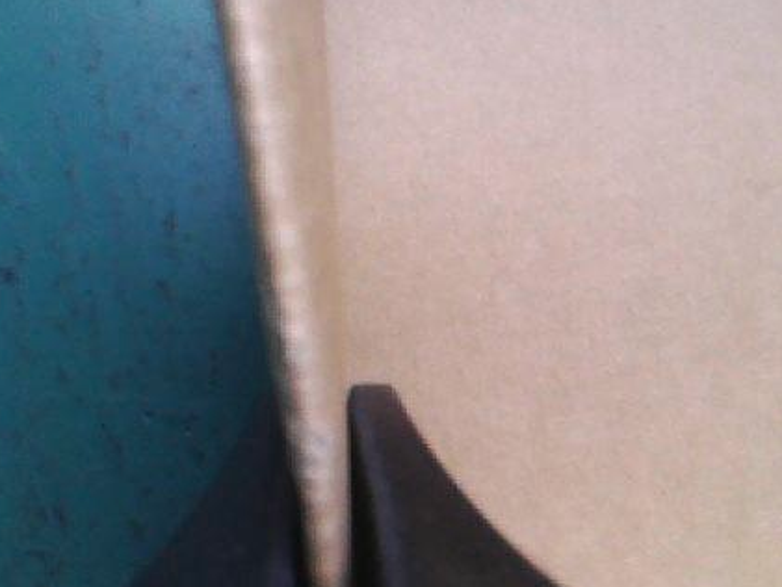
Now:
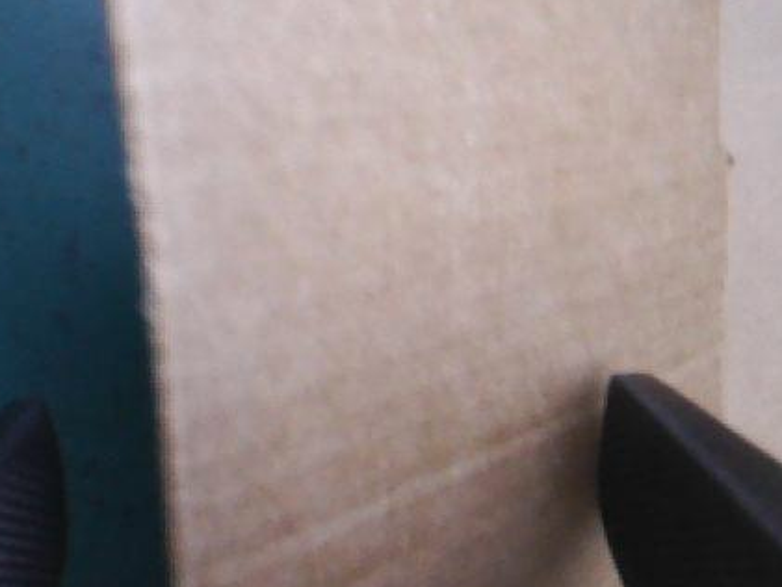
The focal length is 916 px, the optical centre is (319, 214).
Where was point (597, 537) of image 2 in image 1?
moved
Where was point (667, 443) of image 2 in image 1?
on the gripper
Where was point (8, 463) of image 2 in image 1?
on the gripper
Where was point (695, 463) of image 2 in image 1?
on the gripper
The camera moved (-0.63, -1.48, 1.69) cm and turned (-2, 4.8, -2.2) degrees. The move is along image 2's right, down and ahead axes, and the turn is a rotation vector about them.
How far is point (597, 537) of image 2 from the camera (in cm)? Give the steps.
Same point in image 1: it moved, so can't triangulate
Depth by eye ≈ 12.8 cm
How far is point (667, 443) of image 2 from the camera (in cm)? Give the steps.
Same point in image 1: it moves with the camera, so can't triangulate
Depth by eye ≈ 9.9 cm
